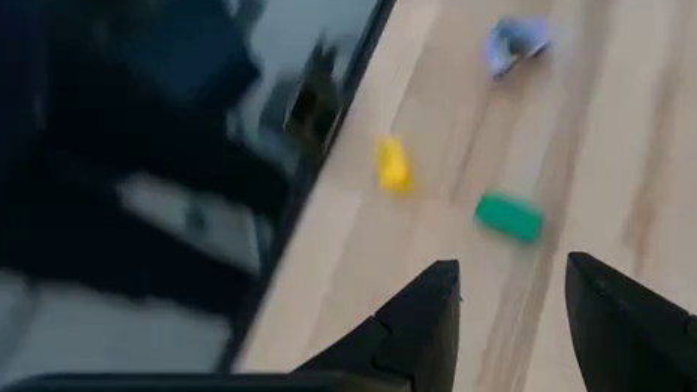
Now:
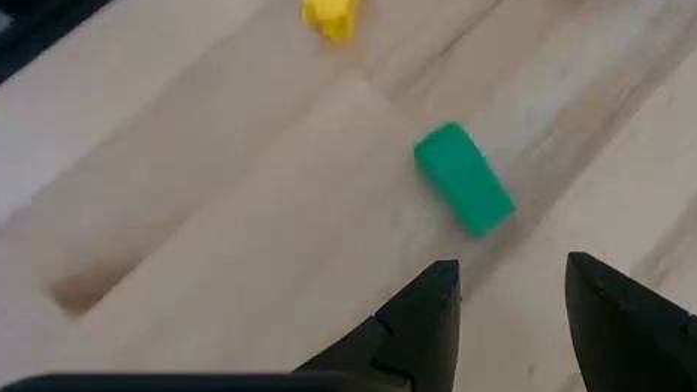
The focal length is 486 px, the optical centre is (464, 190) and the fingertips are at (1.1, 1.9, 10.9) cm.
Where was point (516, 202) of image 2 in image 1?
[545, 216]
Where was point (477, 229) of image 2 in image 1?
[530, 239]
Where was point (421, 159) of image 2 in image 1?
[480, 219]
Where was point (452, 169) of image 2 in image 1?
[502, 219]
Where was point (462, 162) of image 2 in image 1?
[504, 213]
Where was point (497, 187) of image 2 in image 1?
[528, 215]
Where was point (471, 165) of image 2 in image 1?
[509, 211]
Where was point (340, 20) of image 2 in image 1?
[405, 178]
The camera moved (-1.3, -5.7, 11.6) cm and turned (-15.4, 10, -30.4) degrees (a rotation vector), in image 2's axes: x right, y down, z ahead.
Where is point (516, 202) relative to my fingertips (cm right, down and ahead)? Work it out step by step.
Match in image 1: (545, 216)
Lens distortion: small
With the camera's turn undone = (545, 216) rotated by (15.4, -10, 30.4) degrees = (473, 106)
Parallax in y = 106 - 202 = -96 px
Pixels from centre = 106 - 190 = -84 px
Depth = (focal length · move down - pixels from centre · move ahead) / parallax = (486 · (-5.7) - (-84) · 11.6) / (-96) = (-2770.2 - (-974.4)) / (-96) = -1795.8 / (-96) = 18.7 cm
Right of the camera = (x - centre x) · depth / focal length = (516 - 464) · 18.7 / 486 = 2.0 cm
Down from the camera = (y - centre y) · depth / focal length = (202 - 190) · 18.7 / 486 = 0.5 cm
From the fingertips = (right, down, depth) - fingertips = (2.0, 0.5, 18.7) - (1.1, 1.9, 10.9) = (0.9, -1.4, 7.8) cm
Between the fingers? no
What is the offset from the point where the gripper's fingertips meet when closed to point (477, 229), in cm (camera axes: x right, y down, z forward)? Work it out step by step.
Match in image 1: (530, 239)
Lens distortion: small
With the camera's turn undone = (530, 239) rotated by (15.4, -10, 30.4) degrees = (449, 118)
Parallax in y = 118 - 229 = -111 px
Pixels from centre = 118 - 190 = -72 px
Depth = (focal length · move down - pixels from centre · move ahead) / parallax = (486 · (-5.7) - (-72) · 11.6) / (-111) = (-2770.2 - (-835.2)) / (-111) = -1935 / (-111) = 17.4 cm
Right of the camera = (x - centre x) · depth / focal length = (477 - 464) · 17.4 / 486 = 0.5 cm
Down from the camera = (y - centre y) · depth / focal length = (229 - 190) · 17.4 / 486 = 1.4 cm
From the fingertips = (right, down, depth) - fingertips = (0.5, 1.4, 17.4) - (1.1, 1.9, 10.9) = (-0.6, -0.5, 6.5) cm
Between the fingers? no
